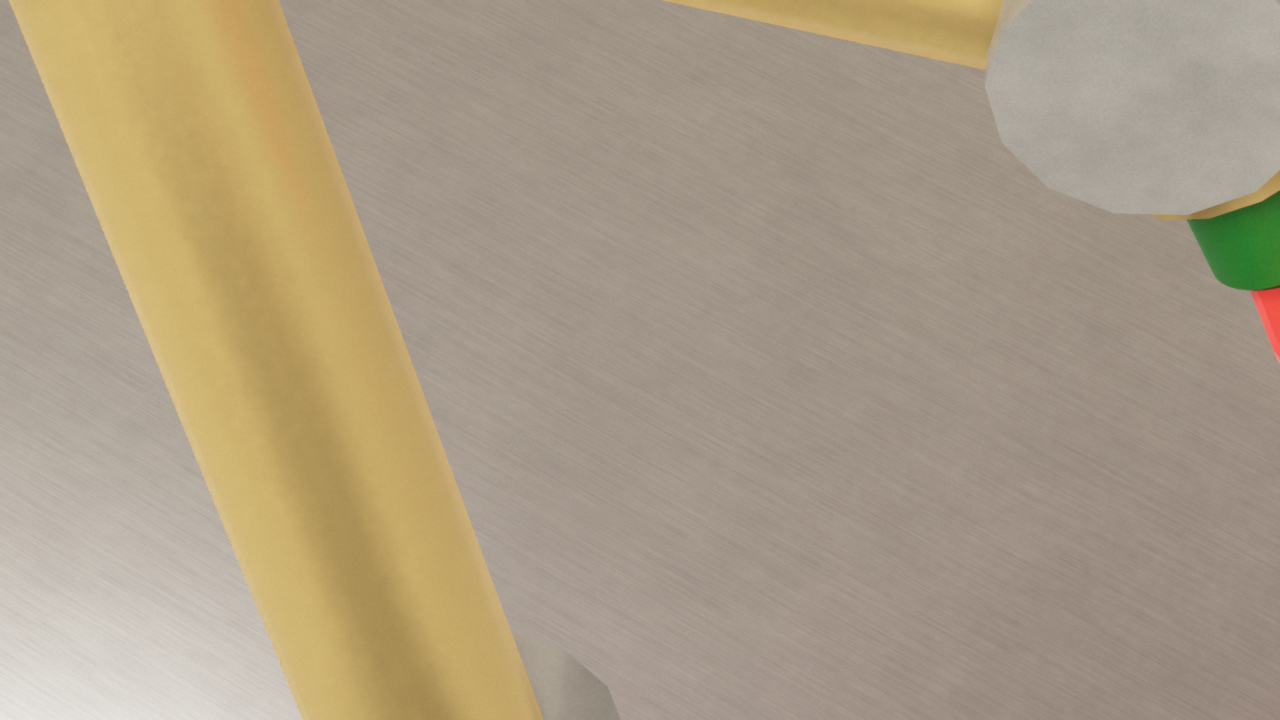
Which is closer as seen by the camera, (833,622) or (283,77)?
(283,77)

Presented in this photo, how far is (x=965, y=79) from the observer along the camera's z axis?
8.460ft

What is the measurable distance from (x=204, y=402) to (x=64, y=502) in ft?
1.596

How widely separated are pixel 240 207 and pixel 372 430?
0.379 ft

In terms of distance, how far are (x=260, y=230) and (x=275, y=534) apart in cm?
13.7

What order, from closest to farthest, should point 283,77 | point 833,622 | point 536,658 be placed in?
point 283,77, point 536,658, point 833,622

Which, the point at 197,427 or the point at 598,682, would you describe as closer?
the point at 197,427

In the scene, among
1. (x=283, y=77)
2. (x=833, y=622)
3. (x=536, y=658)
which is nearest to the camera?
(x=283, y=77)

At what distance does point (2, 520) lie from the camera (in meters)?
2.382

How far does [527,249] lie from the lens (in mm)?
2501

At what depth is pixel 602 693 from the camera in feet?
6.961

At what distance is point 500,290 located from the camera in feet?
8.139

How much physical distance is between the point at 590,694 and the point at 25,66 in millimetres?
624

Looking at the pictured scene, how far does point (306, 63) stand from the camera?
2.605m

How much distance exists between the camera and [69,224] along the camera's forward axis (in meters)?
2.525

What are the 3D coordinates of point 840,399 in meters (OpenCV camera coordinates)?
(0.087, 0.017, 2.419)

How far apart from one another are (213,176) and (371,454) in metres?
0.140

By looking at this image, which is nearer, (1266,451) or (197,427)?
(197,427)

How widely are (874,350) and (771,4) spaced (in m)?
0.663

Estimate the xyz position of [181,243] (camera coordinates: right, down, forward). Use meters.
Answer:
(-0.153, -0.039, 1.860)

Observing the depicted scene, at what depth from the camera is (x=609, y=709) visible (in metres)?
2.124

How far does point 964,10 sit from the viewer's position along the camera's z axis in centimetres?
178.7

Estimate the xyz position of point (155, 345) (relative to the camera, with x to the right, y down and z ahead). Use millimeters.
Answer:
(-167, -5, 1916)
